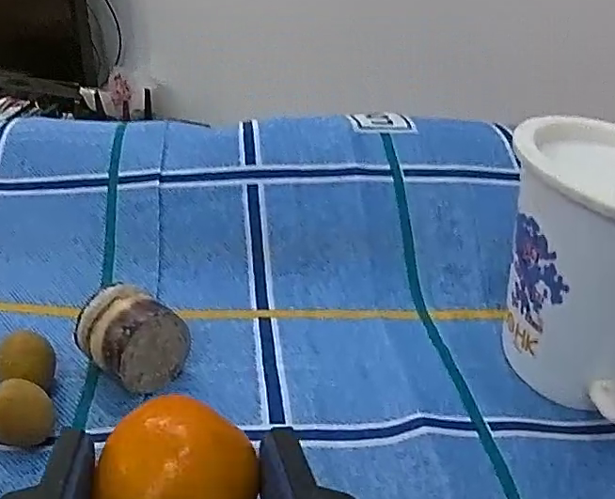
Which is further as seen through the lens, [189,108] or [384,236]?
[189,108]

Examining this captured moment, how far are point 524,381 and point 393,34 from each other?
1.080 meters

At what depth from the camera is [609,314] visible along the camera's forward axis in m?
0.191

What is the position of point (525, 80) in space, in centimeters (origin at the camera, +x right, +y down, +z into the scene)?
(44.3, -33.2, 105.8)

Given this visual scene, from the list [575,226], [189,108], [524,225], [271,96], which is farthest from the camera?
[189,108]

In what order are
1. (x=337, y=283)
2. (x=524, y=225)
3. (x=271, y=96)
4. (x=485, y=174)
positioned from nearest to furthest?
(x=524, y=225)
(x=337, y=283)
(x=485, y=174)
(x=271, y=96)

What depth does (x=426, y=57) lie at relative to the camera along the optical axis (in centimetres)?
115.9

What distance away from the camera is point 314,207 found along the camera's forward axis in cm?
29.4

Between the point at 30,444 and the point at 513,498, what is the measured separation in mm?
171

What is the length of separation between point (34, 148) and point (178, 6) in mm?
1320

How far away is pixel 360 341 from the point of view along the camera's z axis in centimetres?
24.9

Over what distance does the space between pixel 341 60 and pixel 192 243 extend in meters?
1.088

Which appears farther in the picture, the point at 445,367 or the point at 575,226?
the point at 445,367

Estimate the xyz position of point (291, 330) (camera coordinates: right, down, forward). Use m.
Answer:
(-0.007, 0.035, 0.254)

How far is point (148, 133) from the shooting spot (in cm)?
31.5

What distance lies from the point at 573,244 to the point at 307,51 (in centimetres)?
121.7

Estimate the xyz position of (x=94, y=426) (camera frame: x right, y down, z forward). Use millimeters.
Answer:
(-78, 66, 197)

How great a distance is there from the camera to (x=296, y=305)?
0.271 m

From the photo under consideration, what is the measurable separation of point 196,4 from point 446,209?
4.401 feet

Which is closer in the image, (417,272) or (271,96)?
(417,272)

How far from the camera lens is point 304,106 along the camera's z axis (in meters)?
1.384

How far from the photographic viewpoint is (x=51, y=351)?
210 mm

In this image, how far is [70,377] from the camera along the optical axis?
21.9 cm
